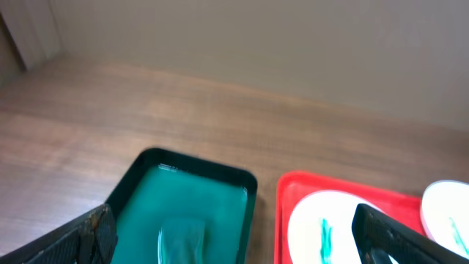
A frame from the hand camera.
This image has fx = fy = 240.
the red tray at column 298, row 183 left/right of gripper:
right
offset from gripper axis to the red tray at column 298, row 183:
4.3 in right and 7.4 in down
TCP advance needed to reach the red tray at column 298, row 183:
10.2 in
